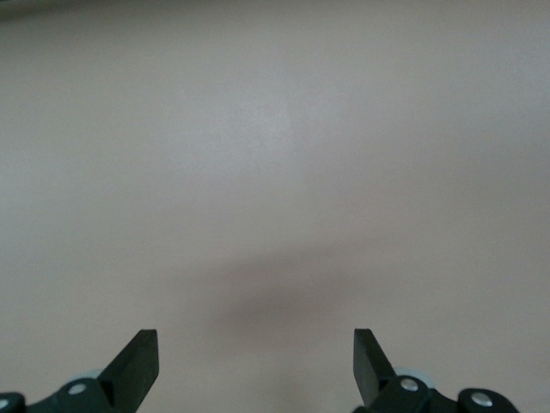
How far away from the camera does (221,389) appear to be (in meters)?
0.64

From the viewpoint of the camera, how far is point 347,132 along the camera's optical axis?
1.937 ft

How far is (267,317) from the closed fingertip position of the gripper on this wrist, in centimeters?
47.8

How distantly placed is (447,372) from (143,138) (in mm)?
720

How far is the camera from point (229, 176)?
0.59 m

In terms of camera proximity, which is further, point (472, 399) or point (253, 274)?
point (253, 274)

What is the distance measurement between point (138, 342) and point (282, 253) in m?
0.48

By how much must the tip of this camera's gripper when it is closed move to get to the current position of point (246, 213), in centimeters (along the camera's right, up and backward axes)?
(-4.6, 5.6, -43.8)

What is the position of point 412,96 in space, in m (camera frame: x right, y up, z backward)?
(0.239, 0.201, -0.586)

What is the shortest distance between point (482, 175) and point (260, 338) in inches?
19.99

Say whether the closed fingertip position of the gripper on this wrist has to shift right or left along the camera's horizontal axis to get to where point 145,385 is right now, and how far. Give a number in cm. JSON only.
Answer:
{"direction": "left", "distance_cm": 4.4}

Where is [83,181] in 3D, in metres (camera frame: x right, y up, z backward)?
(-0.347, 0.051, -0.591)

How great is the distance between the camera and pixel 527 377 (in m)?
0.64

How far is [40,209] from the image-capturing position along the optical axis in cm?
59.5

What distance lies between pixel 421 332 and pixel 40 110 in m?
0.80

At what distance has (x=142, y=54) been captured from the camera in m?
0.57

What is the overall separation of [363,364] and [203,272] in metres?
0.51

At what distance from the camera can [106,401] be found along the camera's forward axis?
0.322 ft

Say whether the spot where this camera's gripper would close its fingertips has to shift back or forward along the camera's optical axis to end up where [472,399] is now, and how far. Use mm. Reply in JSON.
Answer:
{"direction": "back", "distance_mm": 69}

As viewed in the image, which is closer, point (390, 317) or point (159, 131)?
point (159, 131)

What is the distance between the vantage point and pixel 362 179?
59.9cm

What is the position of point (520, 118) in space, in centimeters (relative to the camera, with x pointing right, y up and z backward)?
(43.6, 16.5, -59.3)

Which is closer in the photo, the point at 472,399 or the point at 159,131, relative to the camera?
the point at 472,399

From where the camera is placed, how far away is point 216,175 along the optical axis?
0.59m

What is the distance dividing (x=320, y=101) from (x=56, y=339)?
2.150 feet
